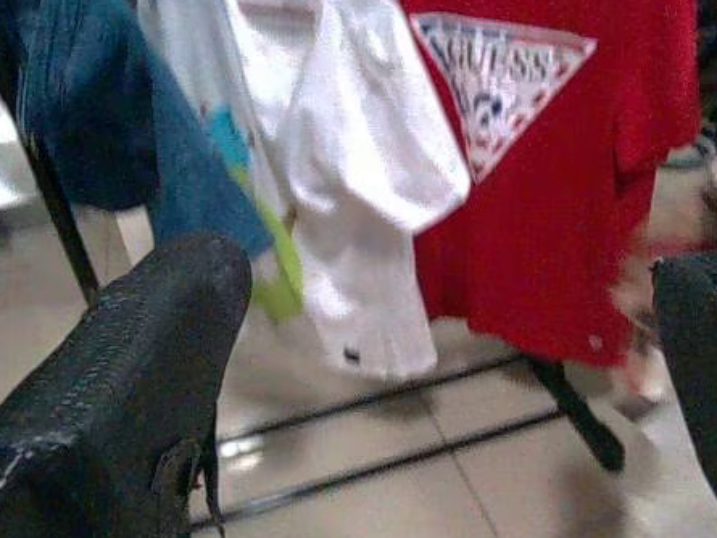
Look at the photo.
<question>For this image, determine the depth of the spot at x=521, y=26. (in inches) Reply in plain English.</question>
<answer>Around 29.9 inches.</answer>
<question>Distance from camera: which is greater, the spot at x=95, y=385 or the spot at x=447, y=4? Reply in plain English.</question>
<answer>The farther one is the spot at x=447, y=4.</answer>
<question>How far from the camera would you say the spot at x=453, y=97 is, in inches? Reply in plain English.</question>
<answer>That's 33.1 inches.</answer>
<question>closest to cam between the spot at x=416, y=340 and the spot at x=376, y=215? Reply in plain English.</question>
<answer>The spot at x=376, y=215.</answer>
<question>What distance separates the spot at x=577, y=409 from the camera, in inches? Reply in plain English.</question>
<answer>Maybe 43.1 inches.</answer>
